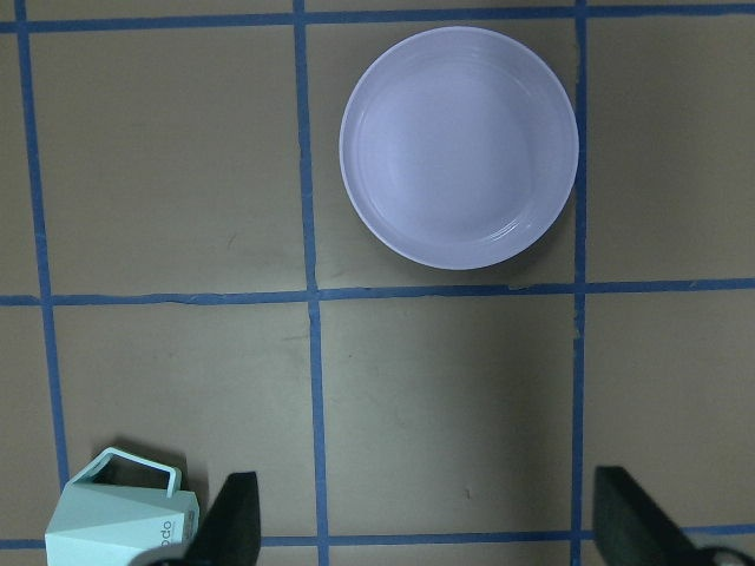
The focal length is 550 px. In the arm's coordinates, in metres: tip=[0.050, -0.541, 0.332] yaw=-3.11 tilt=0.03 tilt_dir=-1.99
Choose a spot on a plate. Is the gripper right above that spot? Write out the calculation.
Plate: at (460, 142)
Going straight down, the gripper lands at: (392, 315)
Error right in the picture ≈ 0.062 m
Error up in the picture ≈ 0.153 m
Picture right, in the arm's axes = (cos(yaw), sin(yaw)) = (cos(-3.11), sin(-3.11)) = (-1.000, -0.032)
Picture up, in the arm's axes = (-sin(yaw), cos(yaw)) = (0.032, -1.000)
Move = error right · picture right + error up · picture up = 0.062 · (-1.000, -0.032) + 0.153 · (0.032, -1.000) = (-0.057, -0.155) m
New position = tip + move = (0.050, -0.541) + (-0.057, -0.155) = (-0.007, -0.696) m
Distance to move = √((-0.057)² + (-0.155)²) = 0.165 m
Lined up (within 0.02 m)? 0.165 ≥ 0.02, so no
